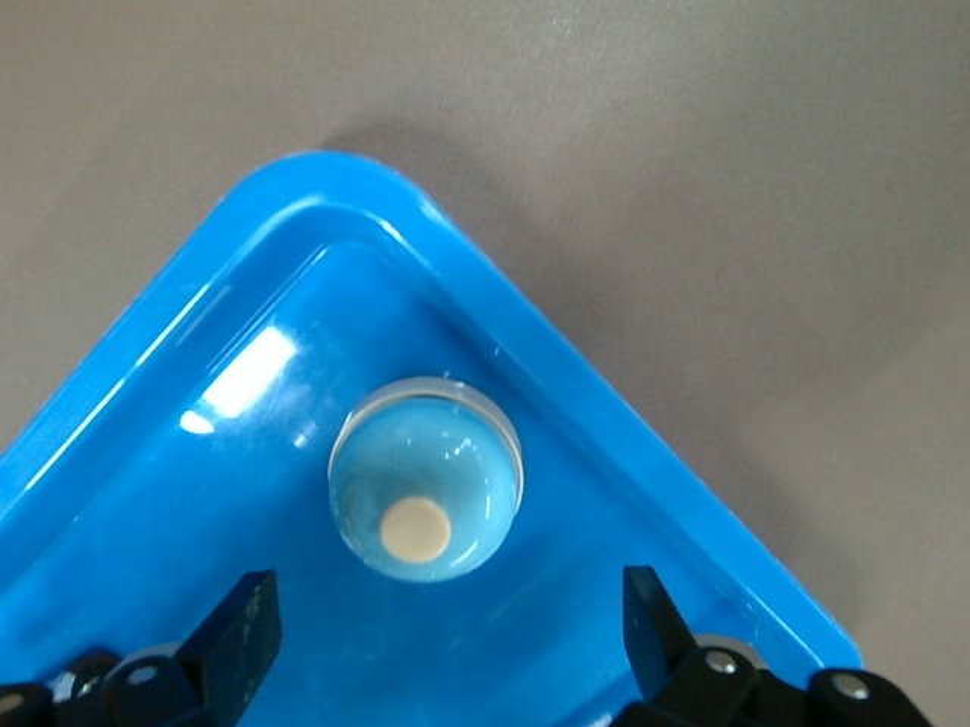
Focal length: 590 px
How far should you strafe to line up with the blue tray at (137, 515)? 4.5 in left
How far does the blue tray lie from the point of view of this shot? 8.2 in
